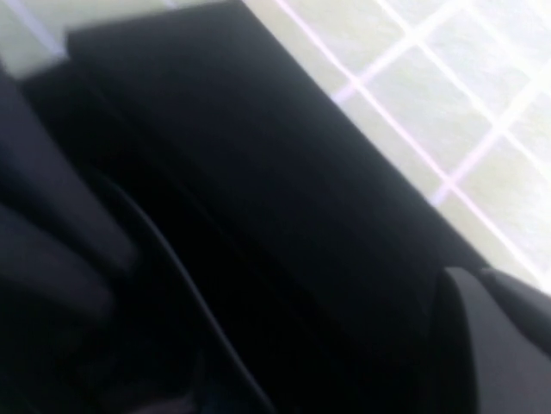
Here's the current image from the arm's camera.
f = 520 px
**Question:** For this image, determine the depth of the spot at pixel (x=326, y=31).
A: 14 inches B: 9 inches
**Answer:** B: 9 inches

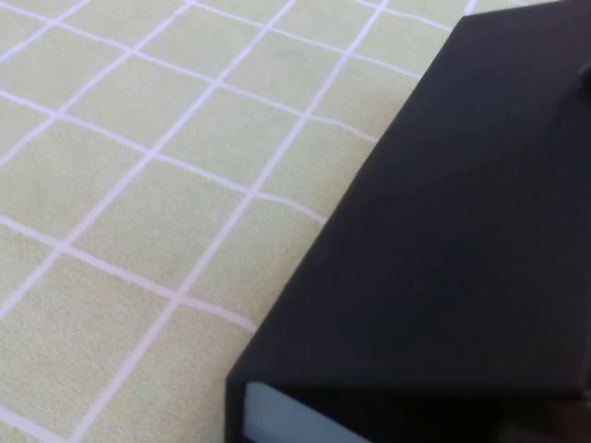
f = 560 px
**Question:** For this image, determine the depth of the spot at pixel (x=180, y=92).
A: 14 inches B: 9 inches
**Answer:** B: 9 inches

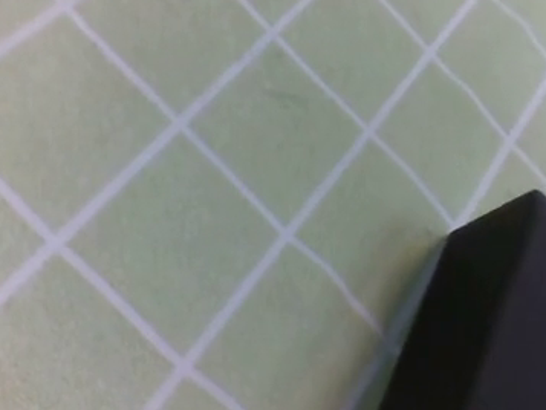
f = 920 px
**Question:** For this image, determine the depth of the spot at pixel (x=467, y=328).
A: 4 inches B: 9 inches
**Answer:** B: 9 inches

